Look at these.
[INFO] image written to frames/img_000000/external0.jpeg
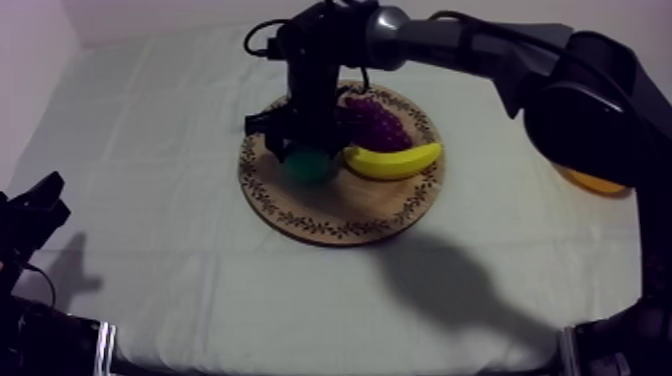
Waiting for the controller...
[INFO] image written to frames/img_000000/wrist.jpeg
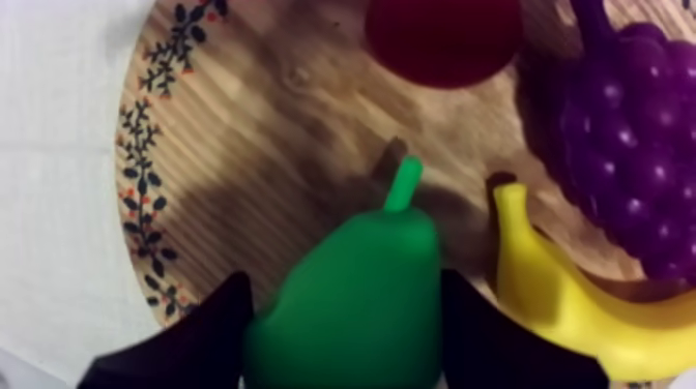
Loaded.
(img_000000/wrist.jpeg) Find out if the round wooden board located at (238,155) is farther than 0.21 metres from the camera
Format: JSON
{"answer": false}
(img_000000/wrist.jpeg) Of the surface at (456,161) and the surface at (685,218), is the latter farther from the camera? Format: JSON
{"answer": false}
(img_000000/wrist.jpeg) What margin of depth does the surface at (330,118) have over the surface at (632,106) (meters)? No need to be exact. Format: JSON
{"answer_m": 0.05}
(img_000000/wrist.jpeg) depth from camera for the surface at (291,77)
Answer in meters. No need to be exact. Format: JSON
{"answer_m": 0.14}
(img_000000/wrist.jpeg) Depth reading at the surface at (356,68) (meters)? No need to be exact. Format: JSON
{"answer_m": 0.13}
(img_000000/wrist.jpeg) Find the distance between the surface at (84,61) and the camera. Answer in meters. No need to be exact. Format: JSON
{"answer_m": 0.14}
